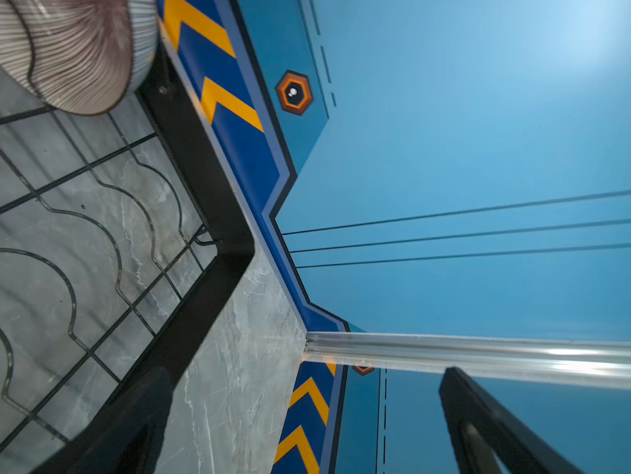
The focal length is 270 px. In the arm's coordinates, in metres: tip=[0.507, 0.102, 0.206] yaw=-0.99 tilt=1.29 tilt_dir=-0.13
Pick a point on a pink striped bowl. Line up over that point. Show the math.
Pink striped bowl: pixel (72, 53)
Spot straight below the gripper: (36, 362)
Error right in the image: about -0.041 m (measured in the arm's xy plane; from this camera angle, the point appears right of the landing spot)
Error up in the image: about 0.178 m
Image right, in the arm's axes = (cos(yaw), sin(yaw)) = (cos(-0.99), sin(-0.99)) = (0.549, -0.836)
Image up, in the arm's axes = (-sin(yaw), cos(yaw)) = (0.836, 0.549)
Move = error right * image right + error up * image up = -0.041 * (0.549, -0.836) + 0.178 * (0.836, 0.549) = (0.126, 0.132) m
Goal = tip + move = (0.507, 0.102) + (0.126, 0.132) = (0.633, 0.234) m
Length of the move = sqrt(0.126^2 + 0.132^2) = 0.182 m
Lined up before moving (within 0.02 m)? 0.182 >= 0.02, so no
